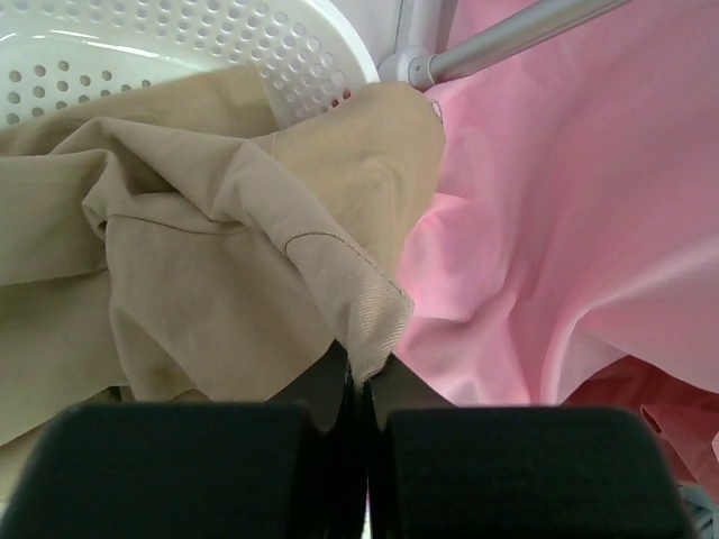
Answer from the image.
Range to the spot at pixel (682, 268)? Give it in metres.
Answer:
0.288 metres
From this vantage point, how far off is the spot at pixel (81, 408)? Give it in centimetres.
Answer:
3.4 centimetres
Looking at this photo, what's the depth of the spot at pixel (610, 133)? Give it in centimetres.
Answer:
34.4 centimetres
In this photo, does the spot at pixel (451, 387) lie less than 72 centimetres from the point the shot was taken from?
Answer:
Yes
